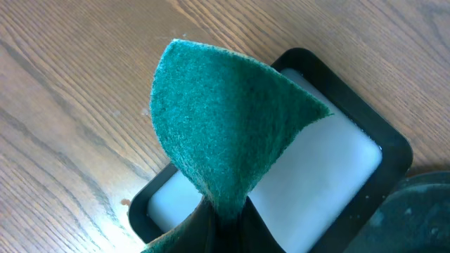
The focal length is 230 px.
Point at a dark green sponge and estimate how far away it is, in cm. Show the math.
Location: (232, 111)
Edges: (173, 163), (262, 64)
Span in pixels = sqrt((262 - 173)^2 + (163 - 64)^2) = 133 px
Real span ≈ 4.9 cm
Distance = focal length * real span / span in pixels = 230 * 4.9 / 133 = 8.5 cm
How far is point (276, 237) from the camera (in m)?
0.255
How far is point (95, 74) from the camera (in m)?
0.280
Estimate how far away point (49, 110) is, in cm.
26.8
